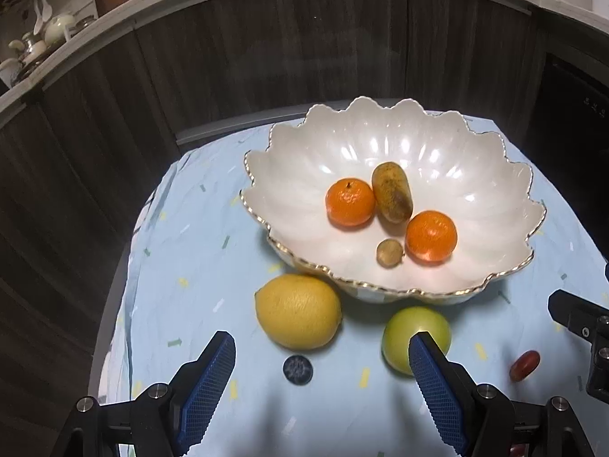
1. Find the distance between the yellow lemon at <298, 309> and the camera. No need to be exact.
about 0.17 m
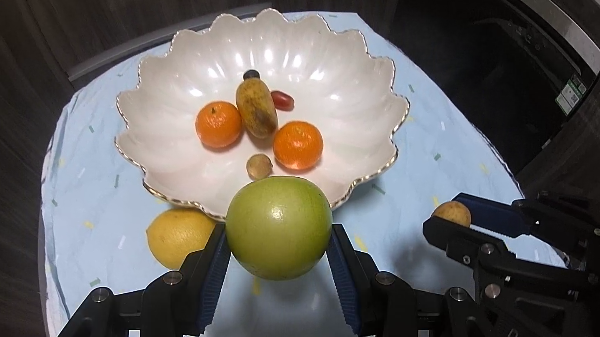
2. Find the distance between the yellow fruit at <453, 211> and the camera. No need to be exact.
about 0.12 m
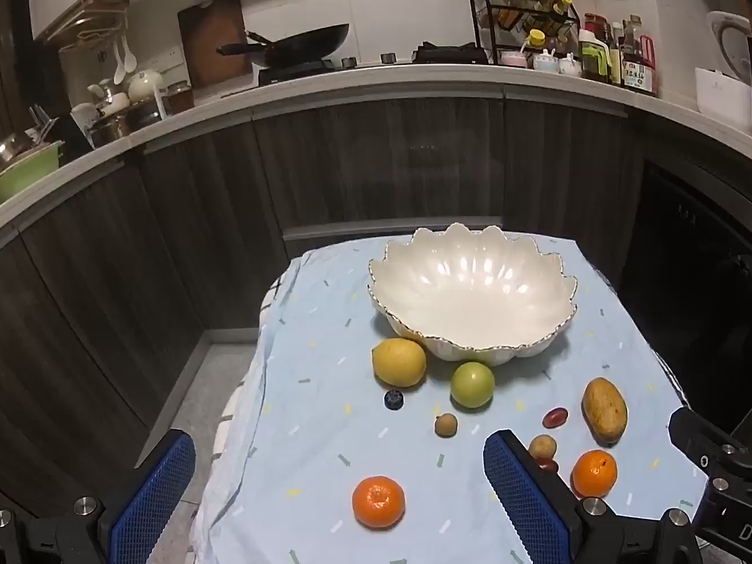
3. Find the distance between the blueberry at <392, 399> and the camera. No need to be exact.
about 0.37 m
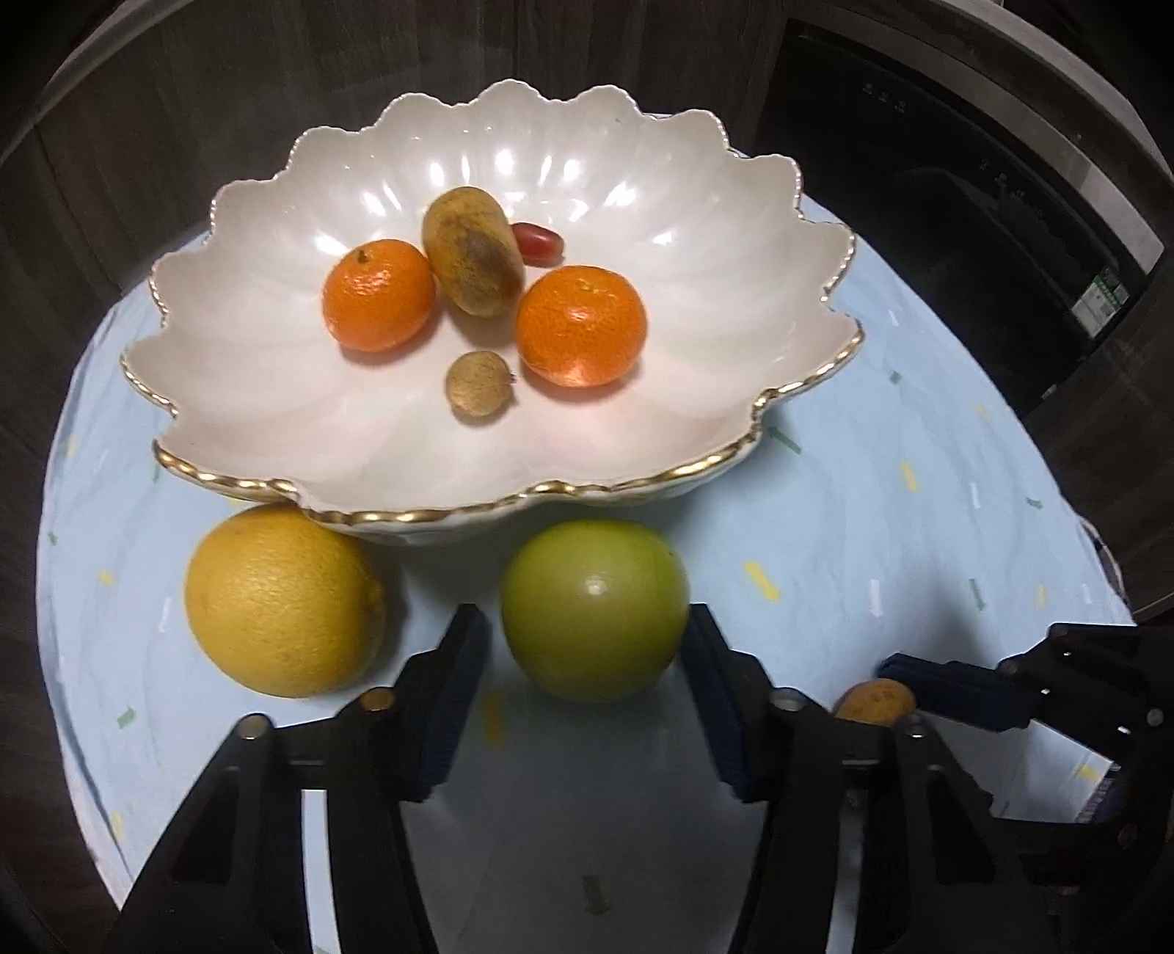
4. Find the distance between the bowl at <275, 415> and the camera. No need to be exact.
about 0.13 m
